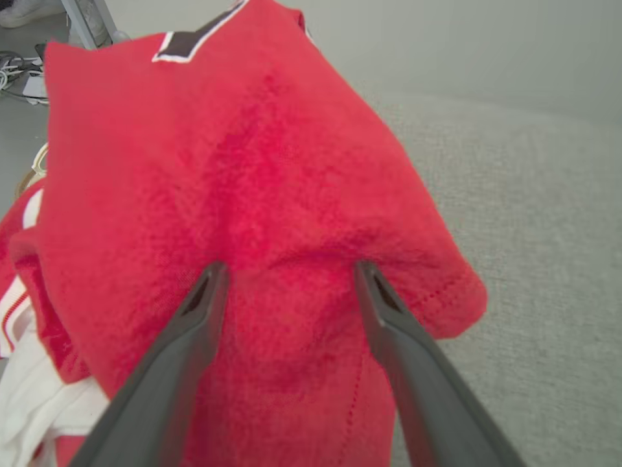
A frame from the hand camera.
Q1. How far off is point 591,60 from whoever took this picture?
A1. 45.2 centimetres

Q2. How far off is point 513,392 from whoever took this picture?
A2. 12.1 centimetres

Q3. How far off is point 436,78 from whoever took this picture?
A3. 53.6 centimetres

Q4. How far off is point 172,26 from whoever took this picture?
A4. 58.1 centimetres

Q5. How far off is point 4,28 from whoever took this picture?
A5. 128.3 centimetres

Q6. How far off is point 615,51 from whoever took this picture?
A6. 43.5 centimetres

